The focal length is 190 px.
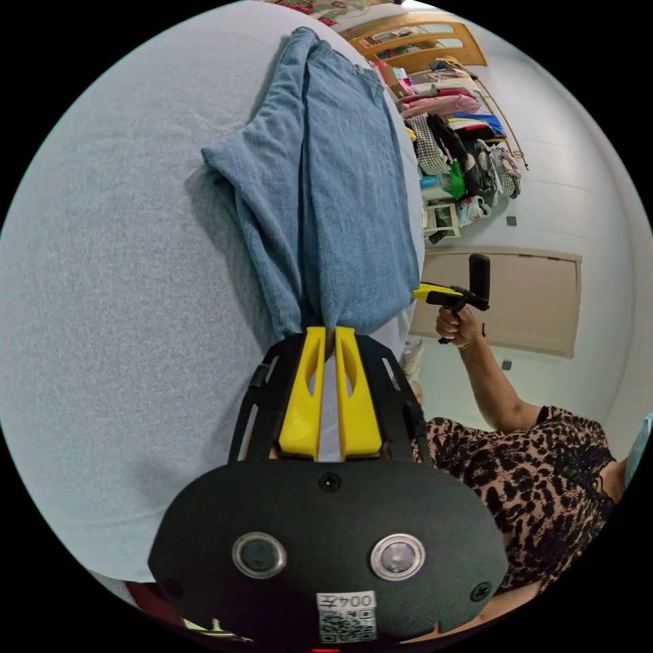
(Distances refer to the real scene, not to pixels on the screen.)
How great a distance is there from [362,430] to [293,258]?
0.128 metres

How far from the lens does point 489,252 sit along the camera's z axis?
135.8 cm

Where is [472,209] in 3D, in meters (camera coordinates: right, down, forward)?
(1.171, -1.016, 1.110)

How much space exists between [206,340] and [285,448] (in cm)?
10.0

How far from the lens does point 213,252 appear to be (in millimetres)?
115

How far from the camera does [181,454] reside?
0.104 metres

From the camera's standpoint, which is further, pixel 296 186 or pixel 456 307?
pixel 456 307

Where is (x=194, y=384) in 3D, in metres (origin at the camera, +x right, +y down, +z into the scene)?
(-0.097, 0.037, 0.115)

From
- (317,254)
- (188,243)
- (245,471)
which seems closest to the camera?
(245,471)

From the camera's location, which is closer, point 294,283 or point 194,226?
point 194,226

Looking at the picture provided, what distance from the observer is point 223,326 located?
5.08 inches

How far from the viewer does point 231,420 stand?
138 mm

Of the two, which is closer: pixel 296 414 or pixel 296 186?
pixel 296 414

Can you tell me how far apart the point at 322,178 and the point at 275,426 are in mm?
192

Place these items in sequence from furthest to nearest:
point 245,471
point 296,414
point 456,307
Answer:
point 456,307 → point 296,414 → point 245,471

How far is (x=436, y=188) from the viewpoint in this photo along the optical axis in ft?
3.647

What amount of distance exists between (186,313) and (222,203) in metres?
0.085

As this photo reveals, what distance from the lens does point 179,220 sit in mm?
91

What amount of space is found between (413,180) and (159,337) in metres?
0.608

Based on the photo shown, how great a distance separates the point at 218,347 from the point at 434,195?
184.9 cm

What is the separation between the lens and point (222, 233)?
0.116m

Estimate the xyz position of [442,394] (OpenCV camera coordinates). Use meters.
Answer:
(1.260, 0.683, 1.863)

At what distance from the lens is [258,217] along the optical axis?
11.2cm
